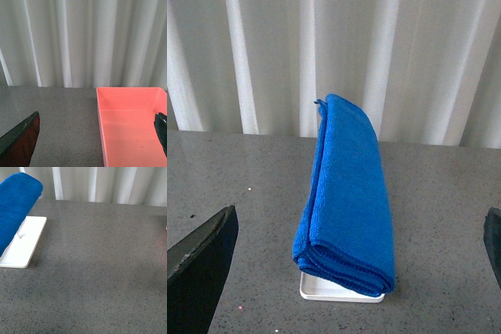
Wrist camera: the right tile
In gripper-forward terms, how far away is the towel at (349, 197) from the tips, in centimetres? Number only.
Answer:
18.3
